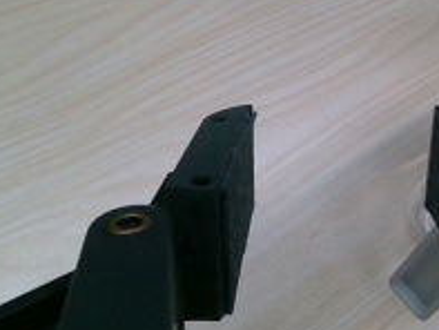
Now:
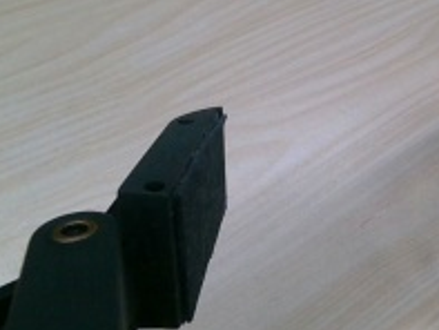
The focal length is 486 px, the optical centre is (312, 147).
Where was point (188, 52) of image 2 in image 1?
[135, 68]
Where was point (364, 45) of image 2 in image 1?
[313, 57]
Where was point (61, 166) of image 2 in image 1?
[1, 189]
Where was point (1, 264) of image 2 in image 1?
out of view
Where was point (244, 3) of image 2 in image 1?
[192, 17]
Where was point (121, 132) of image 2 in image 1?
[65, 153]
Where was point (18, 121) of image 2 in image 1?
out of view
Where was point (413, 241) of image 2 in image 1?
[360, 253]
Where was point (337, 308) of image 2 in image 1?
[284, 324]
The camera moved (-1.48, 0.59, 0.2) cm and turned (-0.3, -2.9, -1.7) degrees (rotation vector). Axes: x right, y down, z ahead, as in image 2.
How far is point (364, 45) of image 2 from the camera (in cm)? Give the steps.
Same point in image 1: (313, 57)
Lens distortion: small
With the camera's turn undone = (313, 57) rotated by (0.3, 2.9, 1.7) degrees = (340, 55)
Parallax in x = 340 − 364 = -24 px
Pixels from centre = 340 − 312 = 28 px
Depth = (focal length × move right − pixels from centre × move ahead) / parallax = (486 × (-1.48) − 28 × 0.2) / (-24) = (-719.28 − 5.6) / (-24) = -724.88 / (-24) = 30.2 cm
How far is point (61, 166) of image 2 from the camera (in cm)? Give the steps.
Same point in image 1: (1, 189)
Lens distortion: small
With the camera's turn undone = (1, 189) rotated by (0.3, 2.9, 1.7) degrees = (34, 177)
Parallax in x = 34 − 61 = -27 px
Pixels from centre = 34 − 312 = -278 px
Depth = (focal length × move right − pixels from centre × move ahead) / parallax = (486 × (-1.48) − (-278) × 0.2) / (-27) = (-719.28 − (-55.6)) / (-27) = -663.68 / (-27) = 24.6 cm
